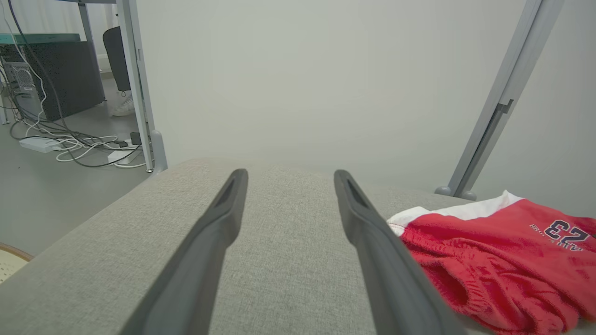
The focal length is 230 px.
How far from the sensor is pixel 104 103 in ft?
5.77

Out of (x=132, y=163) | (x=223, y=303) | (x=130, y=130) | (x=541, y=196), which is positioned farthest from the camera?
(x=130, y=130)

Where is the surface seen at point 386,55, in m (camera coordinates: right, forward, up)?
(0.212, 0.542, 0.257)

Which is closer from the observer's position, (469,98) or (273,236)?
(273,236)

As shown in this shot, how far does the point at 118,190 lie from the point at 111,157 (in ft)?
0.93

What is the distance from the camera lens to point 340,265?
0.22m

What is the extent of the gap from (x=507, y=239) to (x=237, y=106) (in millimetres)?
660

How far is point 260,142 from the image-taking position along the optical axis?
0.72 meters

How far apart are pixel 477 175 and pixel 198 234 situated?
752 millimetres

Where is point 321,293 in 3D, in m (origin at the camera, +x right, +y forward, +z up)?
(0.020, 0.197, -0.114)

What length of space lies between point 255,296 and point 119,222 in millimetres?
194

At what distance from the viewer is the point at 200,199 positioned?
12.08 inches

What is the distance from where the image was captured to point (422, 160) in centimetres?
63.0

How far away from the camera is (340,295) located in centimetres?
19.6

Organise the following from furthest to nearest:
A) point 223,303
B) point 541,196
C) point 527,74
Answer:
1. point 541,196
2. point 527,74
3. point 223,303

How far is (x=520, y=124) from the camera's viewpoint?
536 mm

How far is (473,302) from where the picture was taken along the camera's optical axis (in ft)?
0.54

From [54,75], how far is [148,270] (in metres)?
1.85

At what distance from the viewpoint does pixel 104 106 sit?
5.543 ft

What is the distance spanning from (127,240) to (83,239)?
5.4 centimetres

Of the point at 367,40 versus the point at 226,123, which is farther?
the point at 226,123

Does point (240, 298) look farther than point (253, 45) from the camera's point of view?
No

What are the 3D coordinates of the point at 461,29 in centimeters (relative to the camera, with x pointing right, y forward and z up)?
(35.8, 48.7, 29.3)
